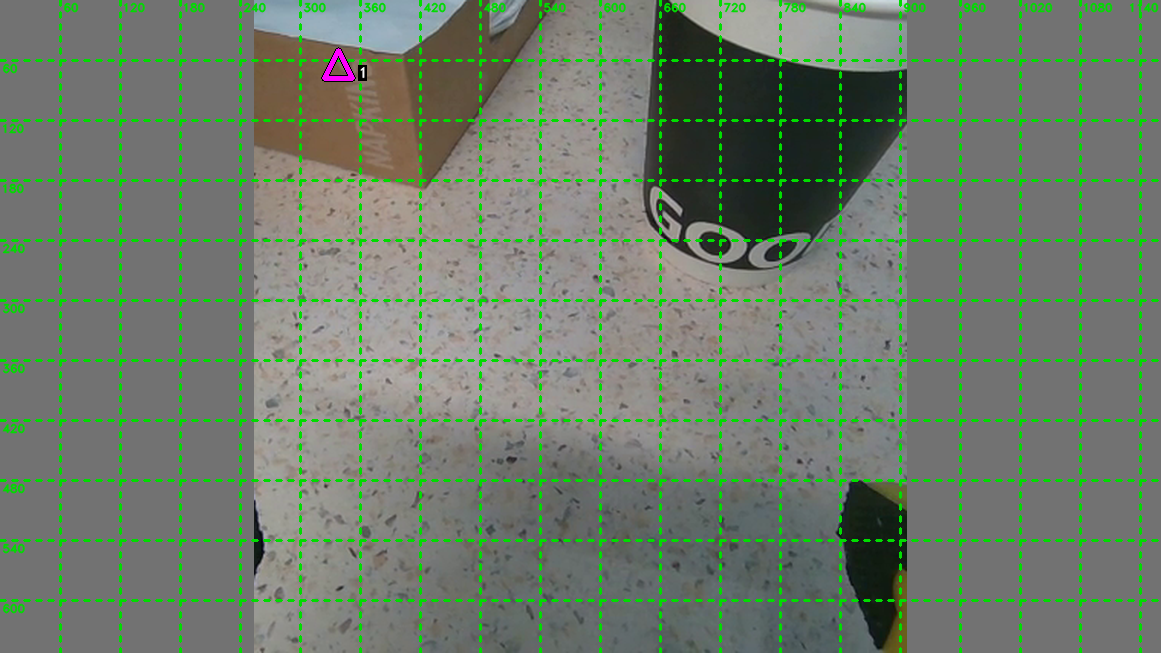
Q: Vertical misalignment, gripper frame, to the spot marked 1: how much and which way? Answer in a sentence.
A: According to the wrist camera, the spot marked 1 sits relative to the claw's center line at 0.052m up.
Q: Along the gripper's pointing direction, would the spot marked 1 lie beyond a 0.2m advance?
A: Nope.
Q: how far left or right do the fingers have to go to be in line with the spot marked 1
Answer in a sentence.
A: Compared with the fingertips, the spot marked 1 sits off to the side by 0.071m to the left.
